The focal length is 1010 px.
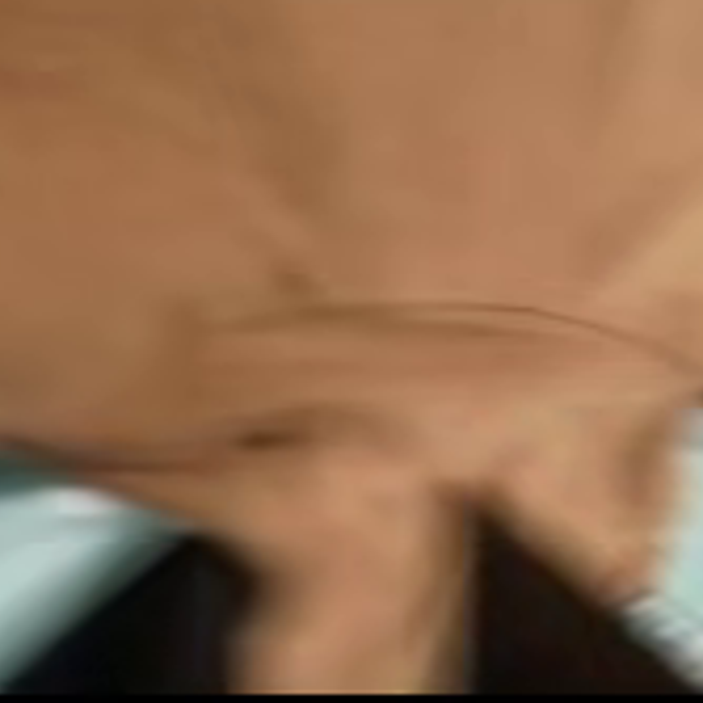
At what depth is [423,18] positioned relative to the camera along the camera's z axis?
0.143 metres

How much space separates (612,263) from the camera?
209 mm

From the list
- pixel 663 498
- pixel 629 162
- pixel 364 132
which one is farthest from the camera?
pixel 663 498

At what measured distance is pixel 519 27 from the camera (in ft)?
0.510

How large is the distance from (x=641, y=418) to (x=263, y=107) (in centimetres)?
15.9

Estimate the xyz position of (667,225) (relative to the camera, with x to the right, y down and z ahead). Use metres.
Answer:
(0.067, -0.027, 0.213)

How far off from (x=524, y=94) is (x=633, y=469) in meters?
0.142

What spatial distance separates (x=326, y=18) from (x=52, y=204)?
0.043 metres

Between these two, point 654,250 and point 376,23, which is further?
point 654,250

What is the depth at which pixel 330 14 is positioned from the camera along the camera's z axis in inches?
5.27

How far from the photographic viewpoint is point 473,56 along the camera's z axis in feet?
0.502

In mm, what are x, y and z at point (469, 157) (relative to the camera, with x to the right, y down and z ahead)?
(19, -32, 165)

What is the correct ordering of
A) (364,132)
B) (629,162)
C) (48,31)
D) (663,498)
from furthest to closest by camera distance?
(663,498) → (629,162) → (364,132) → (48,31)

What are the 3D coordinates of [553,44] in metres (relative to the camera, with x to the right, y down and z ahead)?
(0.032, -0.049, 0.162)

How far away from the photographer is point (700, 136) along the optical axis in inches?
7.94

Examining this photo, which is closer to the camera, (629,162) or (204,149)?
(204,149)

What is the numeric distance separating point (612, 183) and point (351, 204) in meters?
0.062

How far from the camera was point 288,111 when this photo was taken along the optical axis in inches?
5.46

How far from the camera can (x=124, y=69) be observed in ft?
0.398

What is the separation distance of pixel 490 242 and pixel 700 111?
0.176 ft

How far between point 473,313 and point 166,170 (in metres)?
0.076

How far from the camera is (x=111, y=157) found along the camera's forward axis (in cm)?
12.8
